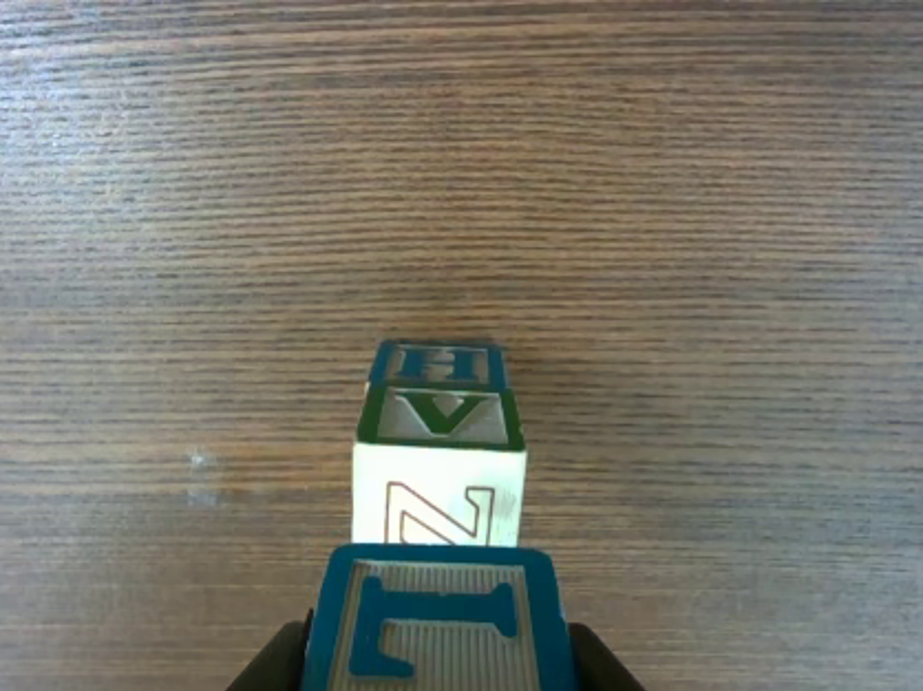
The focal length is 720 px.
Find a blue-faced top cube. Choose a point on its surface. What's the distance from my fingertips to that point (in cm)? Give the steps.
Where the fingertips would meet: at (437, 658), depth ≈ 9.5 cm
Blue-faced top cube: at (453, 365), depth ≈ 15.6 cm
Forward = object depth − fingertip depth = 15.6 − 9.5 = 6.1 cm
Right of the fingertips ≈ 0.3 cm
Down from the fingertips ≈ -4.1 cm
Distance = √(forward² + right² + down²) = √(6.1² + 0.3² + (-4.1)²) = 7.4 cm
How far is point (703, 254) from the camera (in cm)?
16.9
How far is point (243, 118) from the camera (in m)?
0.158
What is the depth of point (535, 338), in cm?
17.7
